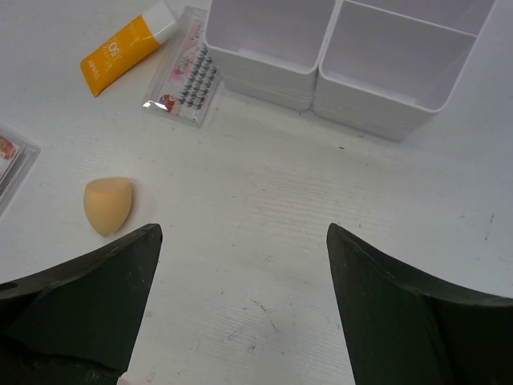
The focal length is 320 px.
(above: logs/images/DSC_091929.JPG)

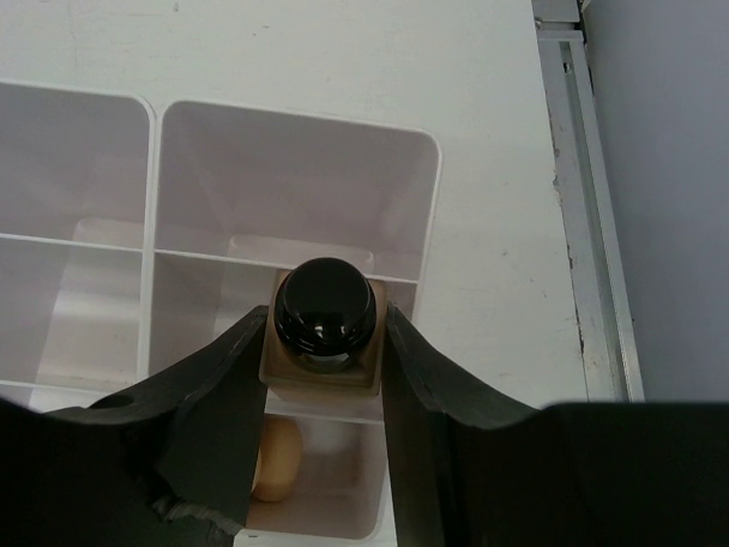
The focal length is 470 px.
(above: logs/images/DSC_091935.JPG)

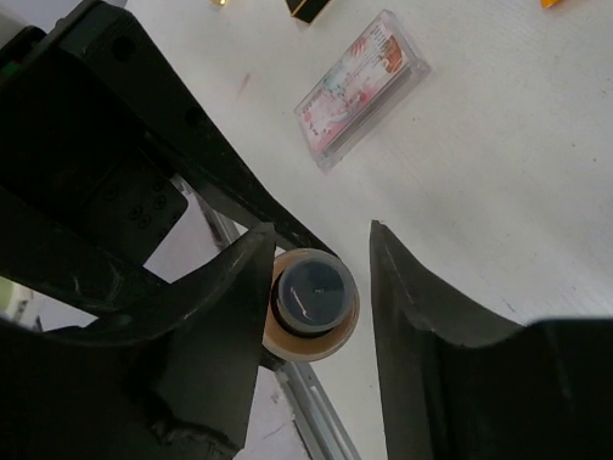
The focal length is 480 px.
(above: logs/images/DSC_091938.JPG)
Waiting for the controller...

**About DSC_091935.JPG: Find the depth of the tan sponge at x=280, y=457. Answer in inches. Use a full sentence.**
The camera sees the tan sponge at x=280, y=457 at a depth of 8.3 in.

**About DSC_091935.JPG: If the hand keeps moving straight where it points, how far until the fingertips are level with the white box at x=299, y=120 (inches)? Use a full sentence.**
Measured along the approach axis, the fingertips are short of the white box at x=299, y=120 by 2.2 in.

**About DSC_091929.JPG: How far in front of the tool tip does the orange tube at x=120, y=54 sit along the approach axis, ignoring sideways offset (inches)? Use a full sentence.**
Projected onto the approach axis, the distance from the fingertips to the orange tube at x=120, y=54 comes to 9.0 in.

